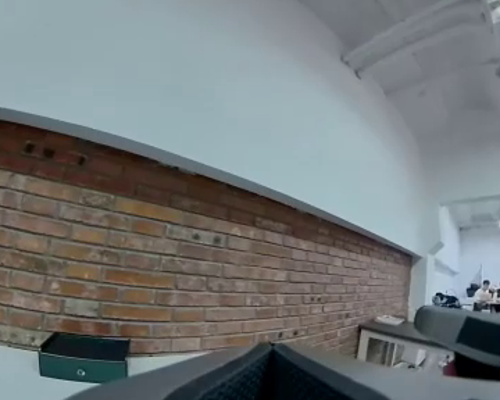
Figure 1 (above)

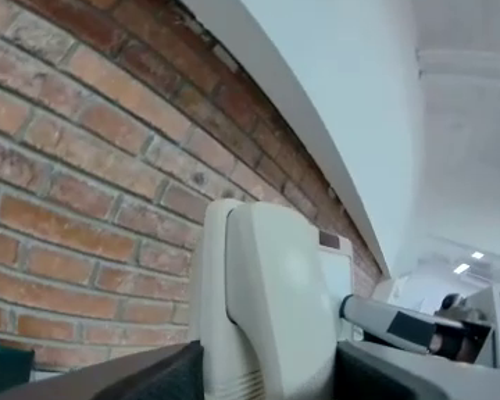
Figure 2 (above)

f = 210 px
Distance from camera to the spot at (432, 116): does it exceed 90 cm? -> yep
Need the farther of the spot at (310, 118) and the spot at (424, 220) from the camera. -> the spot at (424, 220)
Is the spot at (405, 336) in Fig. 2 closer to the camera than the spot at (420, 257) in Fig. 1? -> yep
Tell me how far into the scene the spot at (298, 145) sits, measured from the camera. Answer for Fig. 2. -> 63 cm
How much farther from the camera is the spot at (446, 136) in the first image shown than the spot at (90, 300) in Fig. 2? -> 202 cm
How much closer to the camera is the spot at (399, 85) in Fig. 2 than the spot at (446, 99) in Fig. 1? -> 100 cm
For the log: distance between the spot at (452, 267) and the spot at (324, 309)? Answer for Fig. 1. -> 503 cm
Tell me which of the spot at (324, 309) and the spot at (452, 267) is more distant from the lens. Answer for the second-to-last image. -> the spot at (452, 267)
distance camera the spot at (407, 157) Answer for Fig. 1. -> 211 cm
